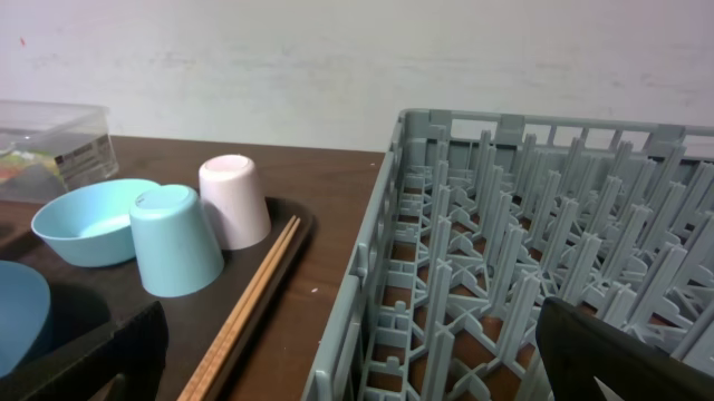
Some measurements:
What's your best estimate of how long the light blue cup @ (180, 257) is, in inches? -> 3.9 in
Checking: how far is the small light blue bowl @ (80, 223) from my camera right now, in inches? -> 15.9 in
